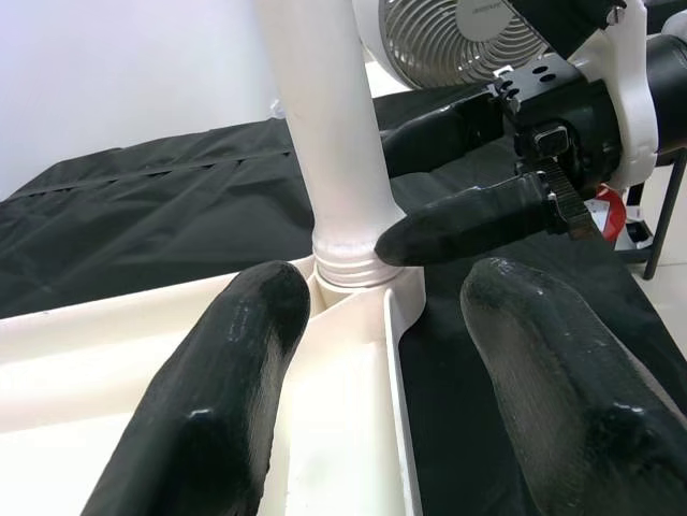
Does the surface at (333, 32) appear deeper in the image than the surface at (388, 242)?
Nope
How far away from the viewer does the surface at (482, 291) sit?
89 millimeters
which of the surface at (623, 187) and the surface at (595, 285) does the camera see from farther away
The surface at (595, 285)
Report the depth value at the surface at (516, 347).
75 millimeters
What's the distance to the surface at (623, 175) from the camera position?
177 millimeters
